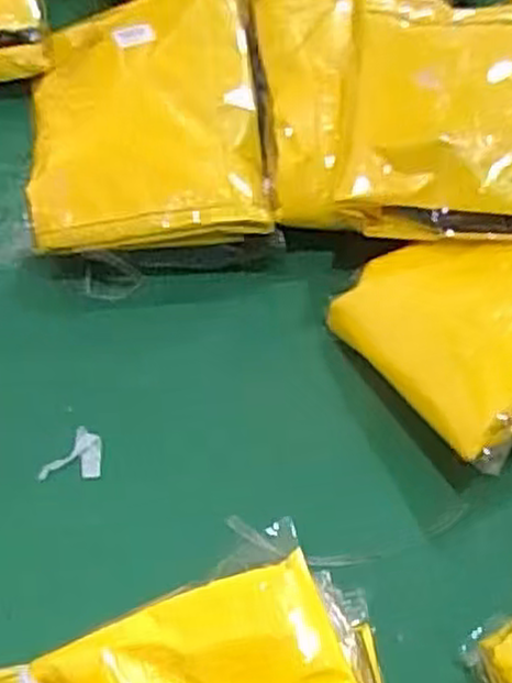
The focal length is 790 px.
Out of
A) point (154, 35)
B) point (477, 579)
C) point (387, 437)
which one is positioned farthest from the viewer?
point (154, 35)

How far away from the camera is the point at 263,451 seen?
0.79 meters

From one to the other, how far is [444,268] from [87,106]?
1.367 feet

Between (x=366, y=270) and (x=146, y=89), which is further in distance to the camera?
(x=146, y=89)

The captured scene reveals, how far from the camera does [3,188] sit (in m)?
0.98

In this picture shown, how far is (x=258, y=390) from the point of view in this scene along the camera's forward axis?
812 millimetres

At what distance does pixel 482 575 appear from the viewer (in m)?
0.69

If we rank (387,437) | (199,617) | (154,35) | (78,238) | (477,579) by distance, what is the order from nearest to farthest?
(199,617) < (477,579) < (387,437) < (78,238) < (154,35)

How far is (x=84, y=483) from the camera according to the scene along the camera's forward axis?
77.0 centimetres

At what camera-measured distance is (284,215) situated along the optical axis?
856 millimetres

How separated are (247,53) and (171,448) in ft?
1.43

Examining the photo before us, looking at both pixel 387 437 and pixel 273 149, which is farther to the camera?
pixel 273 149

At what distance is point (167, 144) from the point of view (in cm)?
86.2

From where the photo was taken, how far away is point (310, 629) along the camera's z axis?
0.42 meters

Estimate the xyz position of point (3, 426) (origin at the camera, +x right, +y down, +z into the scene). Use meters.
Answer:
(-0.240, 0.088, 0.808)

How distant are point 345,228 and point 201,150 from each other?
0.16 m

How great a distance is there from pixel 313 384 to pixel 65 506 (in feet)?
0.88

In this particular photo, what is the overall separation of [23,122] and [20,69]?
0.182 feet

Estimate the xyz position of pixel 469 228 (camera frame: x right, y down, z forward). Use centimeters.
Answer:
(21.1, -10.6, 79.7)

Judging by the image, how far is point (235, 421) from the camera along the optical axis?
31.55 inches

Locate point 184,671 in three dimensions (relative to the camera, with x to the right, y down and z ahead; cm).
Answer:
(-4.3, 18.7, 42.9)

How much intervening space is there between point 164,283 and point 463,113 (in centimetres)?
34.6
